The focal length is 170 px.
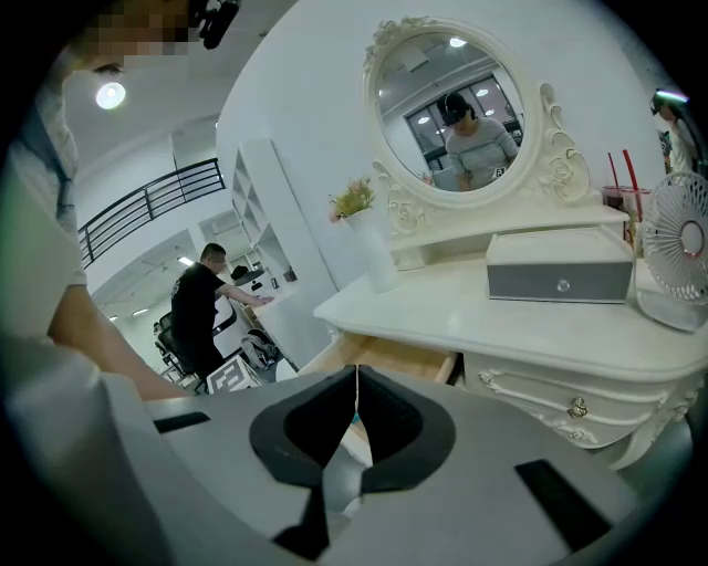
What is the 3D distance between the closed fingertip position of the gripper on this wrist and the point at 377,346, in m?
0.420

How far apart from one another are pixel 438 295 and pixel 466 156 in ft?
1.462

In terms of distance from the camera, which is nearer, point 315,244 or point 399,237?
point 399,237

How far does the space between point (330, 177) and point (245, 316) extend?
2271 millimetres

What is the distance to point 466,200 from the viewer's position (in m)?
0.430

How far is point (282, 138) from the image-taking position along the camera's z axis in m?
0.889

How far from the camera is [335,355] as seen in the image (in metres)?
0.473

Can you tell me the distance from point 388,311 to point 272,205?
43.43 inches

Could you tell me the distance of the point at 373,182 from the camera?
64.3 cm

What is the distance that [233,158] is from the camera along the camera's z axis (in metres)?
1.575

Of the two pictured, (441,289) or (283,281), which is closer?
(441,289)

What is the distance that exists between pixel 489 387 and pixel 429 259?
42.1 centimetres

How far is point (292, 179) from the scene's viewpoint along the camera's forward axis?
1.039m

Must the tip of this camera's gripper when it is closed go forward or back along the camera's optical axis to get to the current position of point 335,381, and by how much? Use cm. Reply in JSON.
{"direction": "back", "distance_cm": 2.0}

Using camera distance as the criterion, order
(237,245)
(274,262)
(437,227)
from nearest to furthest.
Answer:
1. (437,227)
2. (274,262)
3. (237,245)

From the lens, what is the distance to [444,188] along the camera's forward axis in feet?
1.549

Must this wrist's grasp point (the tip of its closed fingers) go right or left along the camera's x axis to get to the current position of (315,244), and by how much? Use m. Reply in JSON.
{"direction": "left", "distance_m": 0.303}

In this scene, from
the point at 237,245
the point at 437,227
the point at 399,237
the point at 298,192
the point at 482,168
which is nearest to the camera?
the point at 482,168

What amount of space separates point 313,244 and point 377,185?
0.722 meters

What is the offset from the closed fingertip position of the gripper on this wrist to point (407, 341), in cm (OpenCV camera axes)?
(10.3, 5.6, 19.3)

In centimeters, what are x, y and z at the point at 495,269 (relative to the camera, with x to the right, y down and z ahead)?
(23.2, -2.5, 23.4)

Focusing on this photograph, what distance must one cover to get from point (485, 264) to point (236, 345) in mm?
2833

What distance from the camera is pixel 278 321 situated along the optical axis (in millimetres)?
1066

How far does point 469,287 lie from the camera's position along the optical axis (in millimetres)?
330

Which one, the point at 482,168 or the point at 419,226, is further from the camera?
the point at 419,226

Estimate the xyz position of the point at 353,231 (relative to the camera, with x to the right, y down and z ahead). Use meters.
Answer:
(-0.010, -0.151, 0.469)

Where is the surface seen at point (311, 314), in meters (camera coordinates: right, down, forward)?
(-0.343, 0.232, 1.222)
